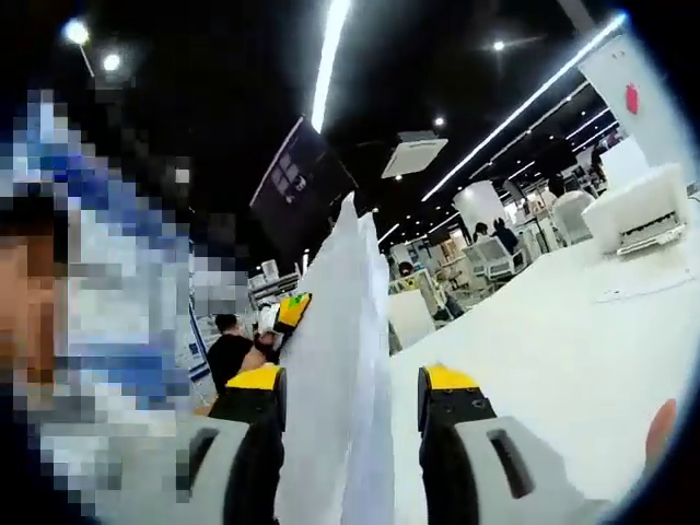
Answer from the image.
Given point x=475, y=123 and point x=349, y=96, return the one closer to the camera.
That's point x=349, y=96.

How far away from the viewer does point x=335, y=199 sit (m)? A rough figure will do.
I'd say 0.8 metres.

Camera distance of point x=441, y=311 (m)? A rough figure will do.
2.7 metres or so.

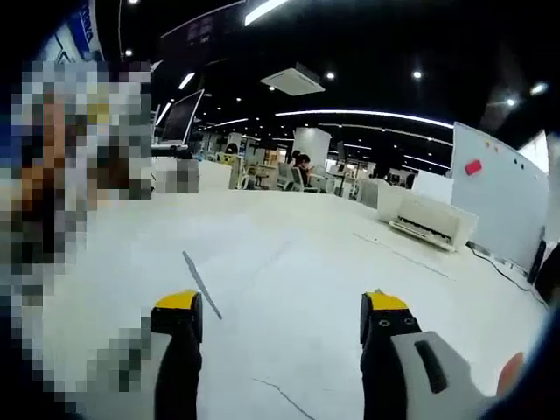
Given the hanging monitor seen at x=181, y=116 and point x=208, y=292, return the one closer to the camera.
That's point x=208, y=292.

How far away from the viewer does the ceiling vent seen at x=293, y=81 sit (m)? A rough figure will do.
I'd say 2.8 metres.

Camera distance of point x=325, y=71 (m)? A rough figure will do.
2.6 metres or so.

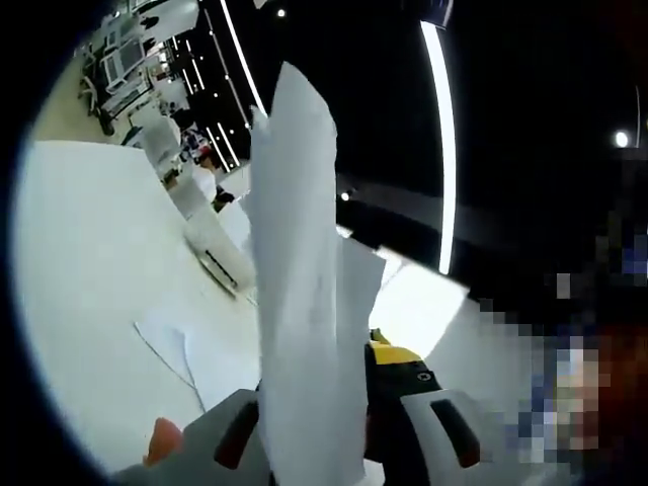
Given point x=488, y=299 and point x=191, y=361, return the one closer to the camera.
That's point x=191, y=361.

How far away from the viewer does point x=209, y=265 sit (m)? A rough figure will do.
I'd say 0.7 metres.

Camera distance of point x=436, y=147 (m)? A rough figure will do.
2.1 metres or so.

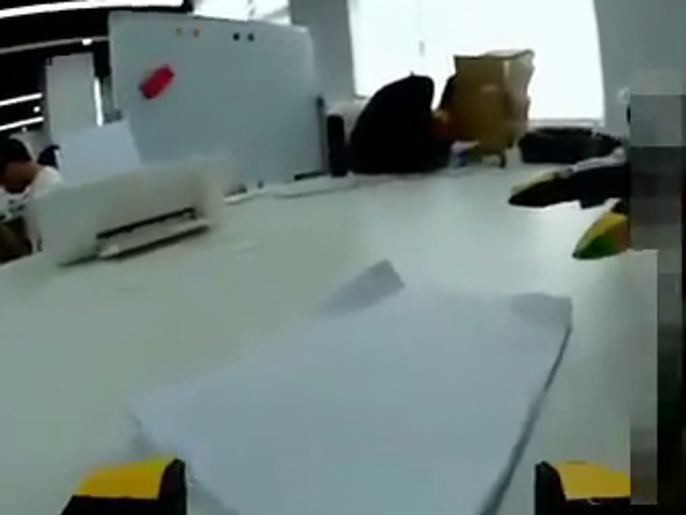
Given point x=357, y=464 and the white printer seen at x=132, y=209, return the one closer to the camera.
That's point x=357, y=464.

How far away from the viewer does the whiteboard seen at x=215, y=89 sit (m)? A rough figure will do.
I'd say 1.3 metres.

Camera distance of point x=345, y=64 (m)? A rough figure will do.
3.1 metres or so.

